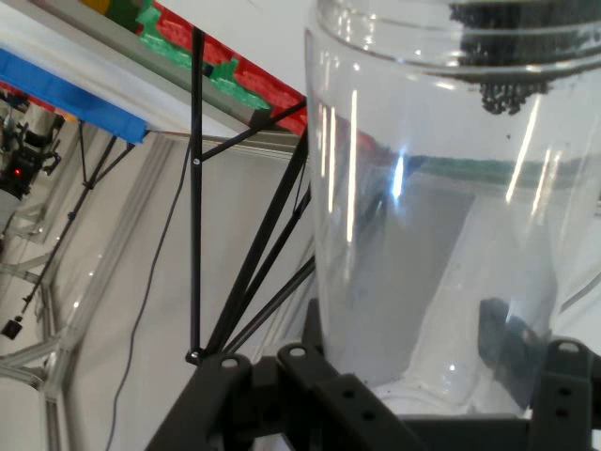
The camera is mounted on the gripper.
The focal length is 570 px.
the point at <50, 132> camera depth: 425.1 centimeters
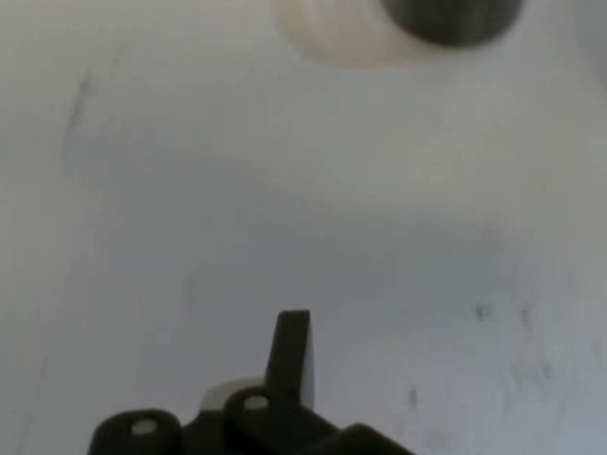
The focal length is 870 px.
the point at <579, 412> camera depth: 30.8 centimeters
